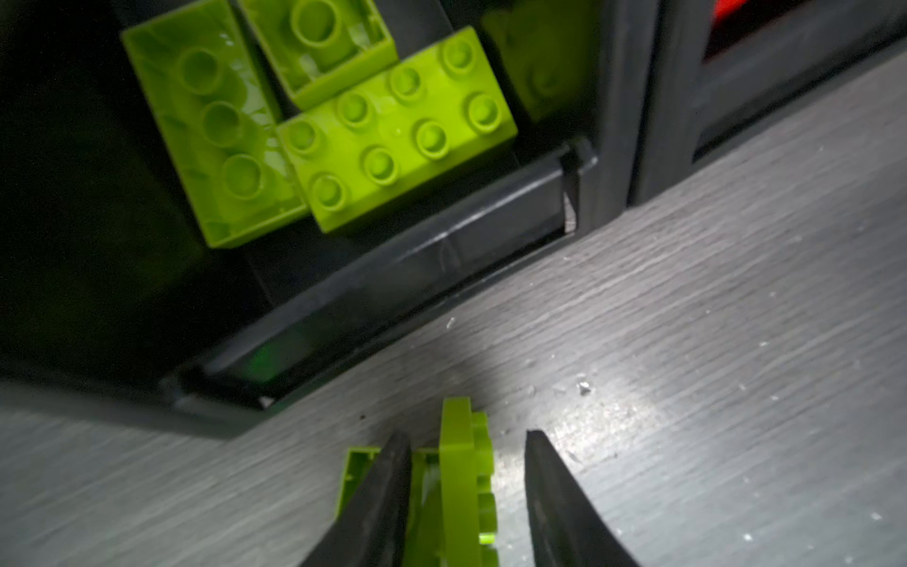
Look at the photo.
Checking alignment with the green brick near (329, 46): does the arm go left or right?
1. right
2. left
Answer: 2.
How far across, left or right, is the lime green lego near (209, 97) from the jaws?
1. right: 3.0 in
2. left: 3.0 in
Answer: 2.
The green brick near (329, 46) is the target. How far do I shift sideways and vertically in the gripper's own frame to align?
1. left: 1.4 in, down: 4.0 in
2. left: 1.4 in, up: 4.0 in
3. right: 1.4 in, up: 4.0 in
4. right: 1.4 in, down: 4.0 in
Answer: 2.
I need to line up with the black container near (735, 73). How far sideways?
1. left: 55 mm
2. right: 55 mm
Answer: 2.
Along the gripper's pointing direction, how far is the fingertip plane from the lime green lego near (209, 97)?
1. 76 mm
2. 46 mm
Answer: 2.
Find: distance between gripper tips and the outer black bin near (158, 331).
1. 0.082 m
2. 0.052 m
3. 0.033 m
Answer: 1.
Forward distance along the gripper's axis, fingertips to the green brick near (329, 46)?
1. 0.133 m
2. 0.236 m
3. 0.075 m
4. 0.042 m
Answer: 4.
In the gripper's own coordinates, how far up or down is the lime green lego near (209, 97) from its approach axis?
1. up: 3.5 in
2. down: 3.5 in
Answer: 1.
